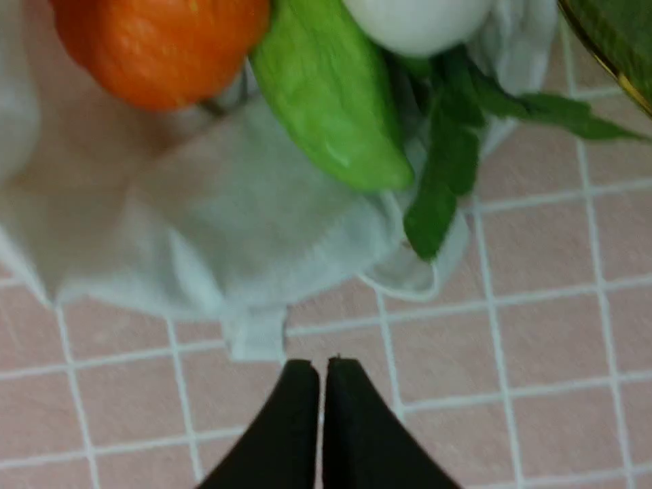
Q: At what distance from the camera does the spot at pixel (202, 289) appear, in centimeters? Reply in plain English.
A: The spot at pixel (202, 289) appears at a camera distance of 19.2 centimeters.
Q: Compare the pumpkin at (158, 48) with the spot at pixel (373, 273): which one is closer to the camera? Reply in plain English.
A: Measured from the camera, the closer of the pumpkin at (158, 48) and the spot at pixel (373, 273) is the pumpkin at (158, 48).
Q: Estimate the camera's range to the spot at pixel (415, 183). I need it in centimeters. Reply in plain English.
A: The camera is separated from the spot at pixel (415, 183) by 22.3 centimeters.
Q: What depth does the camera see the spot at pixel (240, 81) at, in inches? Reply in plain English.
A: From where the picture was taken, the spot at pixel (240, 81) is about 9.4 inches away.
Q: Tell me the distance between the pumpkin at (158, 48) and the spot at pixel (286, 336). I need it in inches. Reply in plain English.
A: Measured in 3D, the distance from the pumpkin at (158, 48) to the spot at pixel (286, 336) is 5.2 inches.
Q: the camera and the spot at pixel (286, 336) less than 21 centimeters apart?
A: No.
